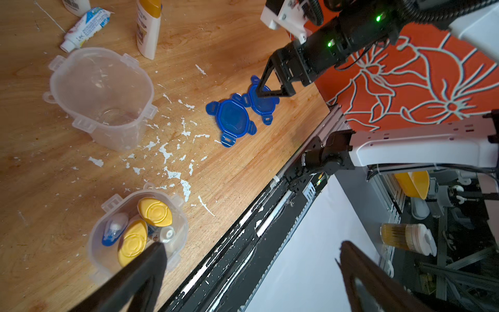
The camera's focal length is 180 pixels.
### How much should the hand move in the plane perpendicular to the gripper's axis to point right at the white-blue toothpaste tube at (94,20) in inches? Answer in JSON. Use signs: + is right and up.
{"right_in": -10.3, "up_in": 5.4}

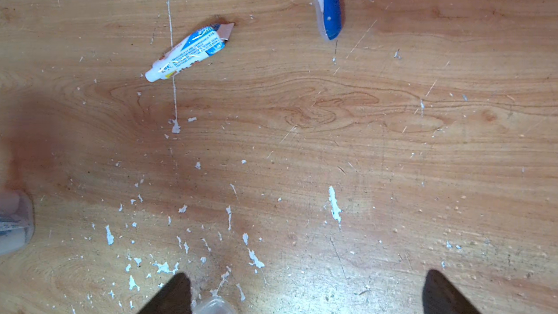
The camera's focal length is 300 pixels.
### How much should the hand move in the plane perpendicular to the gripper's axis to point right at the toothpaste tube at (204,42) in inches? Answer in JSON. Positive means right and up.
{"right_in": -3.8, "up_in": 1.0}

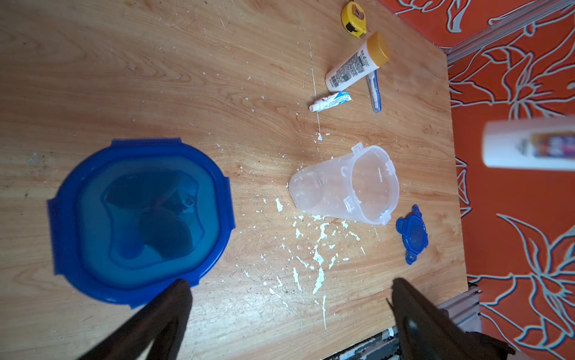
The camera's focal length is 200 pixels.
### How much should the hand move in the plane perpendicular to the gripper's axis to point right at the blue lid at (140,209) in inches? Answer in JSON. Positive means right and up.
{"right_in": -3.3, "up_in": 0.9}

